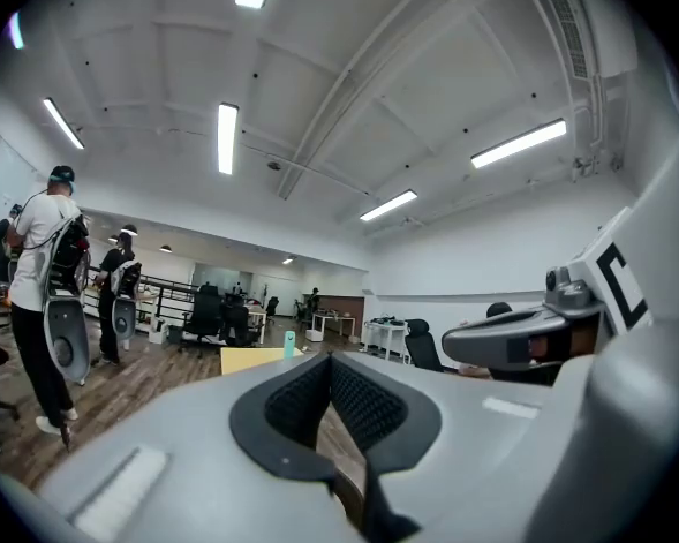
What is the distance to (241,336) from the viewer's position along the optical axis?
235.1 cm

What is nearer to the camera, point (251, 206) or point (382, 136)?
point (382, 136)

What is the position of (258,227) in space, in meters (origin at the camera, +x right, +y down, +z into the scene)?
(-1.753, -0.958, 3.504)

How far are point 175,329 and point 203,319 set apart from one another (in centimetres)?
68.0

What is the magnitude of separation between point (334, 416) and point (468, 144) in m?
3.871

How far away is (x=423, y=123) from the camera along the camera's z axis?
5.949 ft

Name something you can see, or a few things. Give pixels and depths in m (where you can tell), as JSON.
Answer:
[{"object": "bottle", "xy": [289, 344], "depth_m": 1.028}, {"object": "yellow desk", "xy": [255, 357], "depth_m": 1.059}, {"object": "standing person", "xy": [40, 288]}]

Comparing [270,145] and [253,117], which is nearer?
[253,117]

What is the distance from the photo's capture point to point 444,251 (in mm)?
3458

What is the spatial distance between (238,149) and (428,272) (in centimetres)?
456.9

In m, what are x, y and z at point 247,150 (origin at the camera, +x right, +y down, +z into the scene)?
(-1.682, -2.249, 2.575)

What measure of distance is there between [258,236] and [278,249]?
1.676 feet

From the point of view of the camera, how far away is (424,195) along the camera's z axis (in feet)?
10.318

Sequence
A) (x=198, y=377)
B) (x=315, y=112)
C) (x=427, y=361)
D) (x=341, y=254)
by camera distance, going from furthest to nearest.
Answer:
(x=341, y=254)
(x=315, y=112)
(x=198, y=377)
(x=427, y=361)

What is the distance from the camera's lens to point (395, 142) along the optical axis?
2.240 meters

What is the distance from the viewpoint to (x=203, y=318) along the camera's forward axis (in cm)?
252.6

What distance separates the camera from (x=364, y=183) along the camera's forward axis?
3.281 metres

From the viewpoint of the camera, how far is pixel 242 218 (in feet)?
10.874
